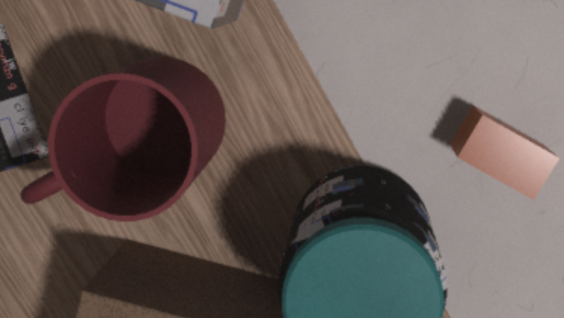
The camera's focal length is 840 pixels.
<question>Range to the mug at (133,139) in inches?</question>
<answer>19.8 inches</answer>
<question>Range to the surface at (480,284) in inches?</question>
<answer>20.0 inches</answer>
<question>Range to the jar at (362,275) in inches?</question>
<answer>15.3 inches</answer>
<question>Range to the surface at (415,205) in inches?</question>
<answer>17.6 inches</answer>
